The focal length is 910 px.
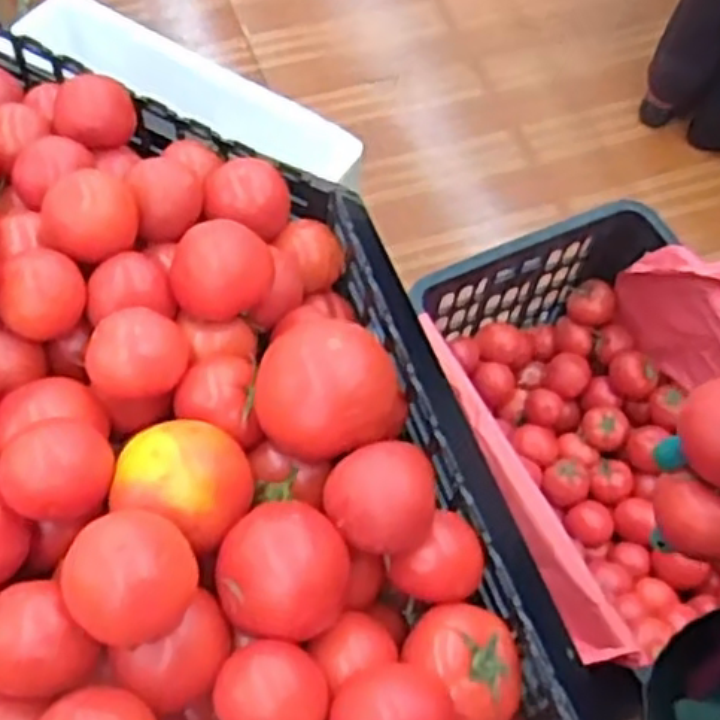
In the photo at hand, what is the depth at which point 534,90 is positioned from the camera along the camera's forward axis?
6.329ft

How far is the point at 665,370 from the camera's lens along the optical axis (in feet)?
3.690

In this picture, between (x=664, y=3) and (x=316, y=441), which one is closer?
(x=316, y=441)

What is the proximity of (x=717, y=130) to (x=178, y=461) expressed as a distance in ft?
5.577

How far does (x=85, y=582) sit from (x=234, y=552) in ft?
0.237

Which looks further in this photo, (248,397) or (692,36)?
(692,36)

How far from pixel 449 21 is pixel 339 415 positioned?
1.722 metres

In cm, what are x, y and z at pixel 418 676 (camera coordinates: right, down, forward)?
(2.8, 15.3, 44.7)

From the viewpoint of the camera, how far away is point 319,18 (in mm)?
1967

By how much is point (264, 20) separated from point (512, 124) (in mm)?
577

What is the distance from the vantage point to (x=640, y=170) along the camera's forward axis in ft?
6.075

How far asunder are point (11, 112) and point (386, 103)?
135.2cm

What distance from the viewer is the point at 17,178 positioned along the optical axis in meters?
0.592

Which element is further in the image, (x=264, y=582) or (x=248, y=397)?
(x=248, y=397)

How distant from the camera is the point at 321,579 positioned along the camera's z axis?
456mm

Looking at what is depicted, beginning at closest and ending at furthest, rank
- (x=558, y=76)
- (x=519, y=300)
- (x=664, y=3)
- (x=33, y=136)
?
(x=33, y=136) → (x=519, y=300) → (x=558, y=76) → (x=664, y=3)

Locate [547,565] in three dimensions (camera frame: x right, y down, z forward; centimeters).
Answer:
(17.5, 19.2, 85.9)

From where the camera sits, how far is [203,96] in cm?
141.8

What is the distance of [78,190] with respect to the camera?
545mm

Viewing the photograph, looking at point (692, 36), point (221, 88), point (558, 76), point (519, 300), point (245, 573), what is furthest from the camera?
point (558, 76)

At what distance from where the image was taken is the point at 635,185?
1825 mm

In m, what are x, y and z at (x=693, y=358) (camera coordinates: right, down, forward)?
(0.402, -0.002, 1.101)

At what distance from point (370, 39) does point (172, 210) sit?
1509 mm
